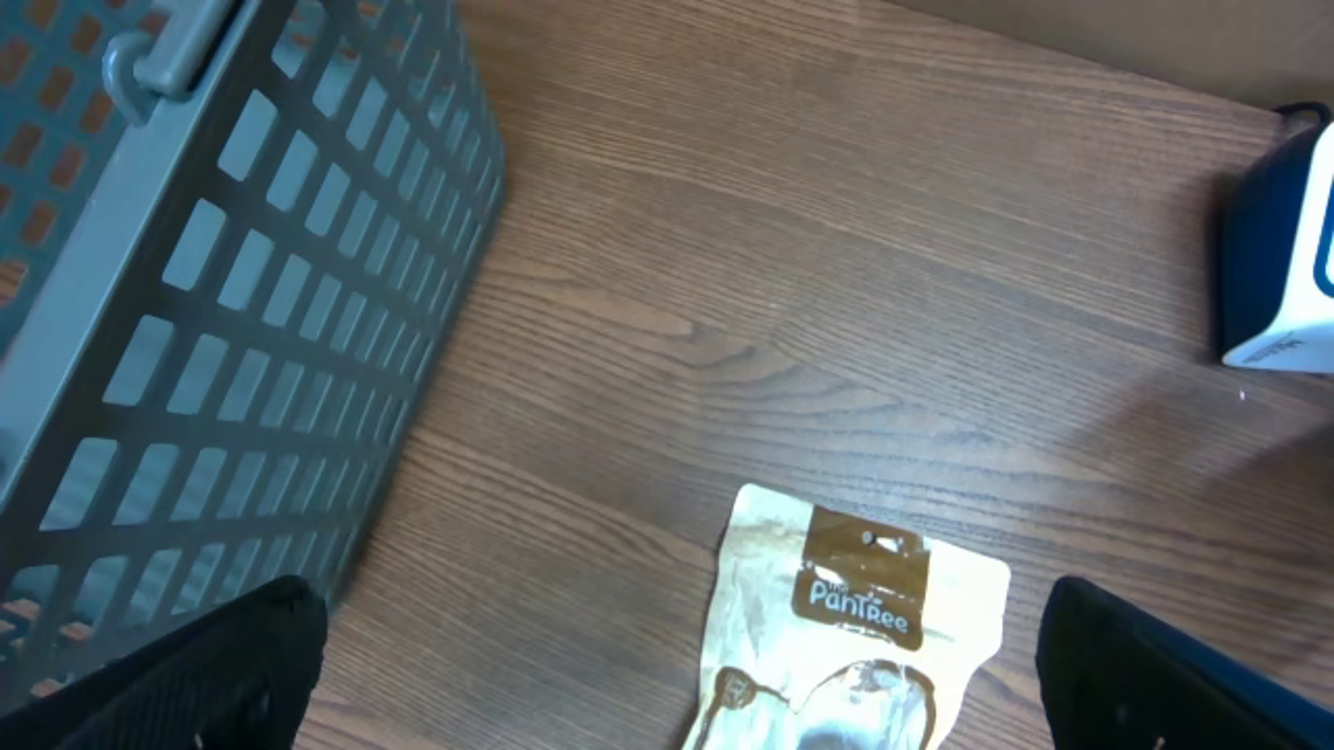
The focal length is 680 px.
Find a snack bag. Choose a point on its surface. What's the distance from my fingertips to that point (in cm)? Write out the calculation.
Where the fingertips would meet: pixel (663, 616), depth ≈ 9.5 cm
Snack bag: pixel (859, 607), depth ≈ 36.3 cm
Forward = object depth − fingertip depth = 36.3 − 9.5 = 26.8 cm
Right of the fingertips ≈ 10.3 cm
Down from the fingertips ≈ 9.0 cm
Distance = √(forward² + right² + down²) = √(26.8² + 10.3² + 9.0²) = 30.1 cm
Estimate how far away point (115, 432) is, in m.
0.179
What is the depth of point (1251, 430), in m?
0.383
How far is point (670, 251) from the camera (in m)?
0.430
